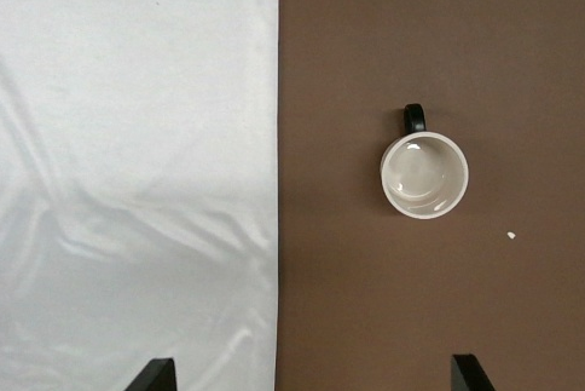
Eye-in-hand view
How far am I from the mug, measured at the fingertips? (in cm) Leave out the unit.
44.8
